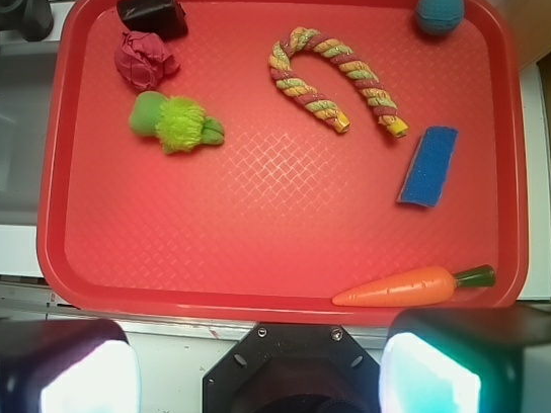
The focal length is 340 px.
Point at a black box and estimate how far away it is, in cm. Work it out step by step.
Pixel: (153, 11)
Endpoints: (126, 25), (181, 8)
Span in pixels = sqrt((181 - 126)**2 + (25 - 8)**2) = 58 px
Physical span ~ 4.9 cm
Depth = focal length * physical span / span in pixels = 340 * 4.9 / 58 = 28.7 cm
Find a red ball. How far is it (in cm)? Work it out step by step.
Pixel: (144, 59)
Endpoints: (122, 34), (160, 81)
Span in pixels = sqrt((160 - 122)**2 + (81 - 34)**2) = 60 px
Physical span ~ 4.8 cm
Depth = focal length * physical span / span in pixels = 340 * 4.8 / 60 = 27.2 cm
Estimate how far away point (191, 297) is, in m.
0.279
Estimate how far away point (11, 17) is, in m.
0.285
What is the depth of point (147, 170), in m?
0.295
